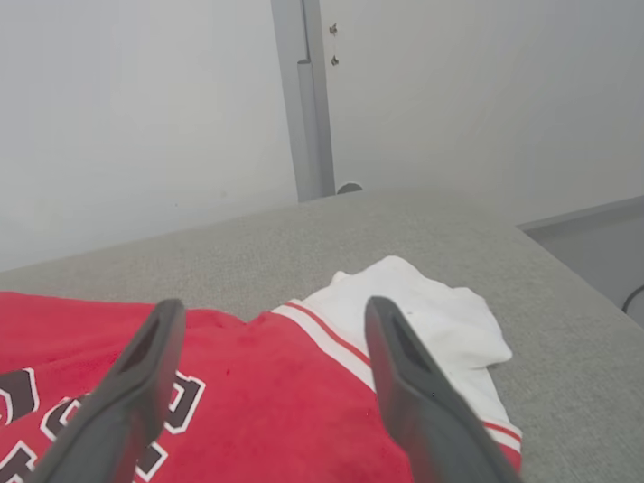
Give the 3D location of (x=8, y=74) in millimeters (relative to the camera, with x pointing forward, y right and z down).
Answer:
(442, -343, -184)

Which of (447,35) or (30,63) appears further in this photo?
(447,35)

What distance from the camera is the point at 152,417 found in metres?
0.08

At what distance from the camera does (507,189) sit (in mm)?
815

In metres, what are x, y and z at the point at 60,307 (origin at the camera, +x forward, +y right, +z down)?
(0.303, -0.189, 0.048)

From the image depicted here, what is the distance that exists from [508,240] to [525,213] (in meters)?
0.53

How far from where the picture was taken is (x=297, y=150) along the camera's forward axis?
2.062 ft

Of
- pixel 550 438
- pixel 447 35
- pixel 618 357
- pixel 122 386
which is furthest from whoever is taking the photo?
pixel 447 35

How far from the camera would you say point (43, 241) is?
1.781 ft

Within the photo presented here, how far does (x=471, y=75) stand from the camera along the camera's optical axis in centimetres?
67.5

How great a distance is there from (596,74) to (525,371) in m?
0.67

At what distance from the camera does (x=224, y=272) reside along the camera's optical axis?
0.35m

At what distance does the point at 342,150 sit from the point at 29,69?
1.371 feet

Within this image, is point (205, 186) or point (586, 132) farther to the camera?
point (586, 132)

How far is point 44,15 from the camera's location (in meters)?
0.43

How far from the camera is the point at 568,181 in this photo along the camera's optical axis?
0.86 meters

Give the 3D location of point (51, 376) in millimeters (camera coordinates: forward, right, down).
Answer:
(229, -149, 75)

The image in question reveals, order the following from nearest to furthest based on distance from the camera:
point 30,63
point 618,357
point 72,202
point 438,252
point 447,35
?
point 618,357 < point 438,252 < point 30,63 < point 72,202 < point 447,35

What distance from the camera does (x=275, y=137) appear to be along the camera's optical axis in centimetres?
58.7

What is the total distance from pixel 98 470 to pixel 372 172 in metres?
0.67

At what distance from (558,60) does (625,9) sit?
123mm

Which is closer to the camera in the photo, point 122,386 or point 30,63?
point 122,386

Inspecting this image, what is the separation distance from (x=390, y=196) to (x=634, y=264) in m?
0.75
